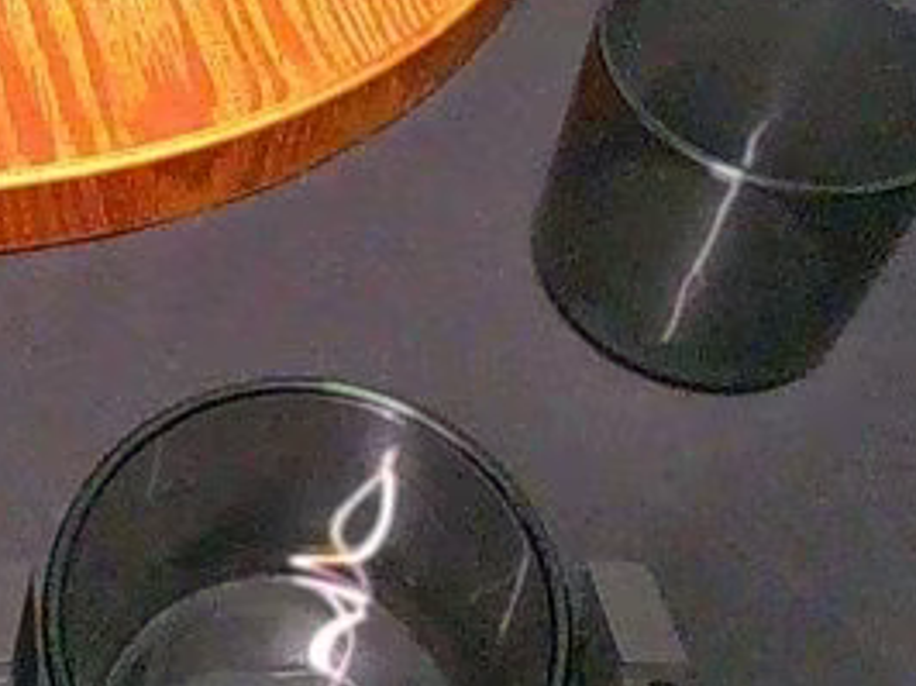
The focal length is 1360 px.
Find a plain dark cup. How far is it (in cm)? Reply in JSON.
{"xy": [762, 115], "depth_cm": 28.4}
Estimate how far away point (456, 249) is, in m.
0.281
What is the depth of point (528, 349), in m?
0.265
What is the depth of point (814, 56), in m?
0.271
